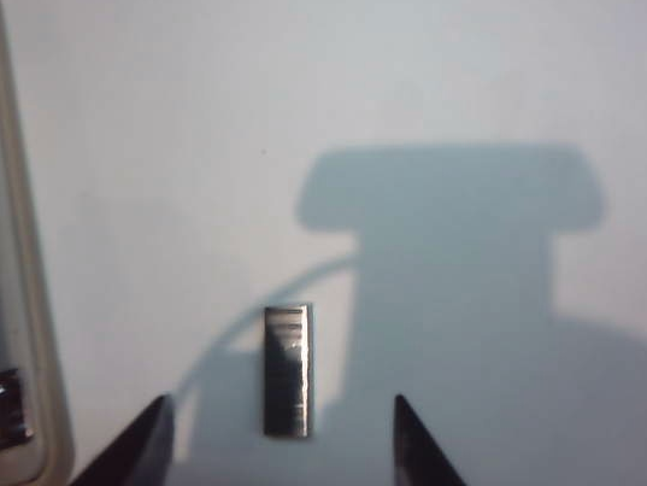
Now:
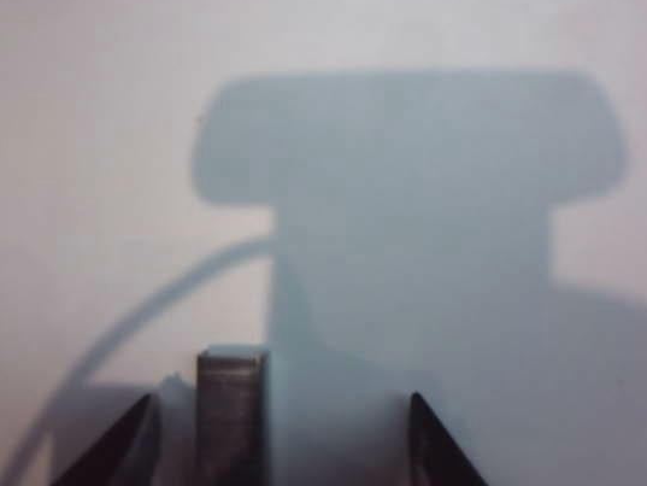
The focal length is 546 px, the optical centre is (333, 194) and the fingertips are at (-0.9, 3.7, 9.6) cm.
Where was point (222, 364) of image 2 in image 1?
[280, 312]
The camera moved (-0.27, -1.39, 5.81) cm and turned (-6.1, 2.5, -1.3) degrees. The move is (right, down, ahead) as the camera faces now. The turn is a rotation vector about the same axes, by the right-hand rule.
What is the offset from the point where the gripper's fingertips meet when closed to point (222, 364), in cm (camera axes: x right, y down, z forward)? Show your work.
In image 1: (280, 312)
Lens distortion: small
Without the rotation = (280, 312) rotated by (6.1, -2.5, 1.3) degrees = (255, 251)
Disparity in y = 251 - 364 = -113 px
Pixels from centre = 251 - 194 = 57 px
Depth = (focal length * move down - pixels from centre * move ahead) / disparity = (546 * (-1.39) - 57 * 5.81) / (-113) = (-758.94 - 331.17) / (-113) = -1090.11 / (-113) = 9.6 cm
Right of the camera = (x - centre x) * depth / focal length = (222 - 333) * 9.6 / 546 = -2.0 cm
Down from the camera = (y - centre y) * depth / focal length = (364 - 194) * 9.6 / 546 = 3.0 cm
From the fingertips = (right, down, depth) - fingertips = (-2.0, 3.0, 9.6) - (-0.9, 3.7, 9.6) = (-1.1, -0.7, 0.0) cm
If I closed now, would that point be between the fingertips? yes
